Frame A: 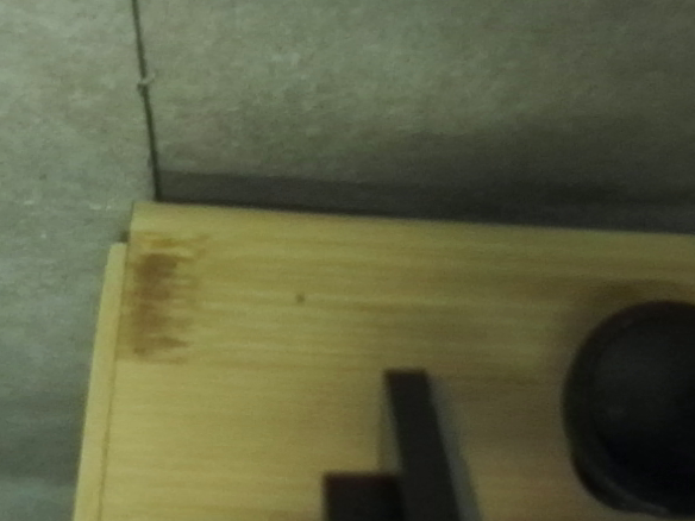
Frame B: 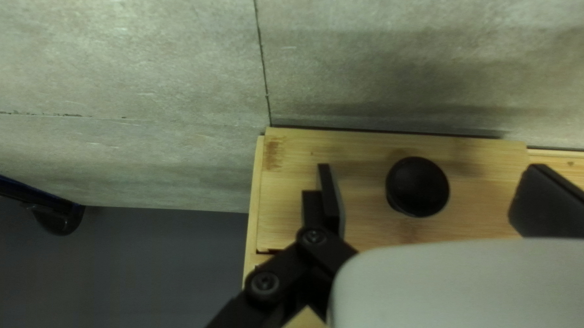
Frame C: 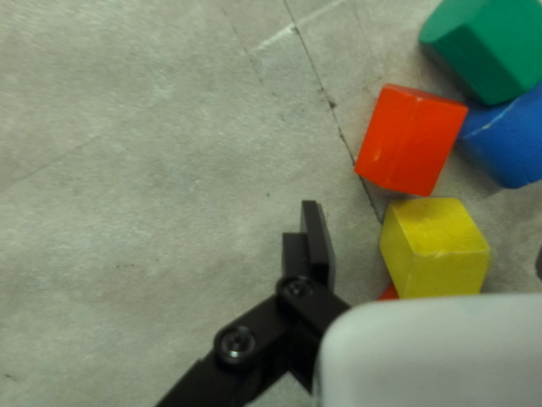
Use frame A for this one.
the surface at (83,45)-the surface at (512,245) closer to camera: The surface at (83,45)
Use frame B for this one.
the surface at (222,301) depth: 19.3 inches
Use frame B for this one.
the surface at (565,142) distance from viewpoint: 8.4 inches
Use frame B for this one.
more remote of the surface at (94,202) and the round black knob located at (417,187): The surface at (94,202)
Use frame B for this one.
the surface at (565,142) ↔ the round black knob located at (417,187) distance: 4.7 inches
